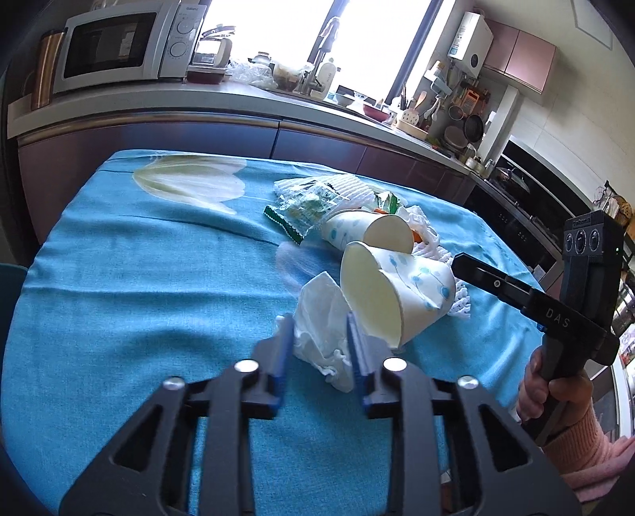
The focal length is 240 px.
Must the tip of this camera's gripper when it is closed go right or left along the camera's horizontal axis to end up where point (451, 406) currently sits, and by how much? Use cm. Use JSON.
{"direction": "right", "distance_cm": 4.5}

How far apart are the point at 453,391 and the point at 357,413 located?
0.304 ft

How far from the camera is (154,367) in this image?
0.111m

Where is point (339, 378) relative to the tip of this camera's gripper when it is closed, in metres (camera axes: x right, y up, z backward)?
(0.012, -0.039, -0.006)

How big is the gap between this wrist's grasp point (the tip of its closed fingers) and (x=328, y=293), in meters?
0.021

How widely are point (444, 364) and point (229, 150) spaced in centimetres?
60.9

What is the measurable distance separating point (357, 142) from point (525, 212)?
1.270 meters

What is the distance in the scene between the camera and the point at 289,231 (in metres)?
0.255

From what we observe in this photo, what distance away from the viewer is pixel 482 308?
0.936ft

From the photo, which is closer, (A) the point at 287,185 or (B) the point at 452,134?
(A) the point at 287,185

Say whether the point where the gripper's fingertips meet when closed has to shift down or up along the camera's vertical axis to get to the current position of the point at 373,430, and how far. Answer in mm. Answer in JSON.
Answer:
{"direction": "down", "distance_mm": 80}

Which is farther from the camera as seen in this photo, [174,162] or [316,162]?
[316,162]

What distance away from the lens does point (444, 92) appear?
4.403 feet

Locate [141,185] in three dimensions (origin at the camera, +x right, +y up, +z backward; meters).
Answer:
(-0.212, 0.085, -0.226)

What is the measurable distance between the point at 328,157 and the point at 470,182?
1.169 meters

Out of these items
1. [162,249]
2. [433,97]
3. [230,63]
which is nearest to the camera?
[162,249]

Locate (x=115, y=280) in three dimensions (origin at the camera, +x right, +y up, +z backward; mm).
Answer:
(-155, -18, -137)

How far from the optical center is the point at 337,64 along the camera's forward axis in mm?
975

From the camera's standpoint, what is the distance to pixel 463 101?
4.872 ft

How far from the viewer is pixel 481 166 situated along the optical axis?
1.549 metres

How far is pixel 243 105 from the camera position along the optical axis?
18.71 inches

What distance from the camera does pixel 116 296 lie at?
0.423 feet

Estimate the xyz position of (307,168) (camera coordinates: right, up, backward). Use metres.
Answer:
(-0.021, 0.146, -0.385)

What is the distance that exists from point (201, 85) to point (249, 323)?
0.679 meters

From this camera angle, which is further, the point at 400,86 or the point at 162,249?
the point at 400,86

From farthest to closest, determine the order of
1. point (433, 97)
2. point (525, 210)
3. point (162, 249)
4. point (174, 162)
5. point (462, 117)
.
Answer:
point (462, 117) → point (433, 97) → point (525, 210) → point (174, 162) → point (162, 249)

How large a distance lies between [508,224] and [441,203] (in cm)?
113.1
